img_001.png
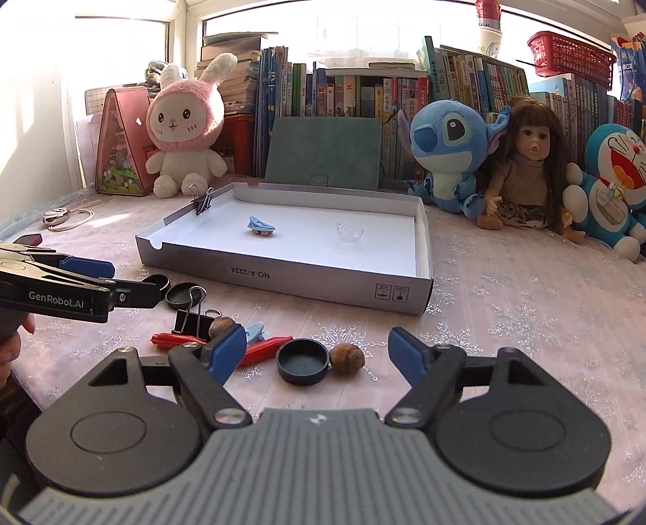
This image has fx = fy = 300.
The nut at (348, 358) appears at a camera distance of 17.9 cm.
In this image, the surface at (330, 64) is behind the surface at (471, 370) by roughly 60.4 cm.
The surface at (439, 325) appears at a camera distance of 22.6 cm.
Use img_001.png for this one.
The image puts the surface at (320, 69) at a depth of 52.9 cm.
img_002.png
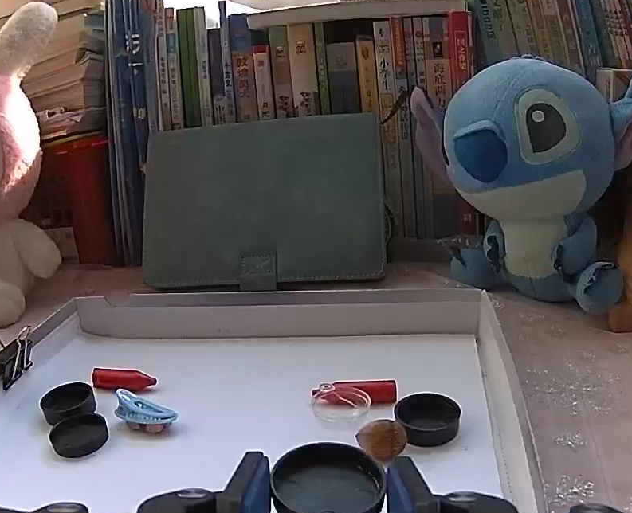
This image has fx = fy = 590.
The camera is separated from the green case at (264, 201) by 51.2 cm.
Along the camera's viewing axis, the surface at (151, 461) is 28.0 cm out.
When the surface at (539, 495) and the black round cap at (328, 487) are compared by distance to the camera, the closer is the black round cap at (328, 487).
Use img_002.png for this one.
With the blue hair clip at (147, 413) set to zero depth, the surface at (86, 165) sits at 25.8 cm.
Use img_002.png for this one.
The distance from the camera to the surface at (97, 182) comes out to 57.1 cm.
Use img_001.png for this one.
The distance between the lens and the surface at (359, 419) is 5.5 cm.
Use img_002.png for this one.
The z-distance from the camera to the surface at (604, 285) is 37.4 cm.
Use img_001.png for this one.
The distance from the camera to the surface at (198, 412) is 6.0 cm.
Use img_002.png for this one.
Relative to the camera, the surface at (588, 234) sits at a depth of 40.7 cm.
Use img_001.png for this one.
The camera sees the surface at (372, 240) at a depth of 35.3 cm.
